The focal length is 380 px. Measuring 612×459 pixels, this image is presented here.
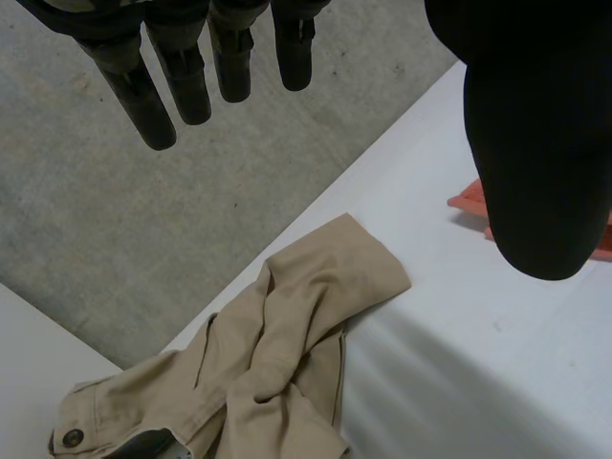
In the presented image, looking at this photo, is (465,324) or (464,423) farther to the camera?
(465,324)

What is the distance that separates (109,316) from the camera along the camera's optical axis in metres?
0.668

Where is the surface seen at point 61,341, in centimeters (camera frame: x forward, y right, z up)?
(60.5, -39.9, -17.8)

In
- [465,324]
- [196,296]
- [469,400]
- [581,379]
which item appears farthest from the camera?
[196,296]

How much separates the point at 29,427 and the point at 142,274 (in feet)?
0.950

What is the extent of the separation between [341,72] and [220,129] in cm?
25.7

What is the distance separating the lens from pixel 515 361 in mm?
218

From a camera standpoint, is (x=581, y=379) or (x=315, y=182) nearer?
(x=581, y=379)

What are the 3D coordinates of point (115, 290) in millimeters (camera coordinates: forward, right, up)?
(663, -340, -102)

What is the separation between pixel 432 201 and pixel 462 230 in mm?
81

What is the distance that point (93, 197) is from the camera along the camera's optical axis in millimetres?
627

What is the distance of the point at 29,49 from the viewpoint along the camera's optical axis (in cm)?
56.6

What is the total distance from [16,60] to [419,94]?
27.66 inches

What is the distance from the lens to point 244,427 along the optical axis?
27.1 cm

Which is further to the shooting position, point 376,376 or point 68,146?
point 68,146

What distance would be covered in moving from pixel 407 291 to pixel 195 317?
0.499 meters

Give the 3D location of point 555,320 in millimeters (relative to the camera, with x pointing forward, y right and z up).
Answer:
(221, 147, -52)

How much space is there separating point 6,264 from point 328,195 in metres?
0.552

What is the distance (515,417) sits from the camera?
0.197m

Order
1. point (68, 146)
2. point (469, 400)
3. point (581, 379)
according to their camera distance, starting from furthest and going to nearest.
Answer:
point (68, 146), point (469, 400), point (581, 379)

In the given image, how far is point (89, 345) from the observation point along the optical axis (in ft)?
2.183

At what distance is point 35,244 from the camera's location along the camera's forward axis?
61.4 cm

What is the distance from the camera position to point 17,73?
56.7cm
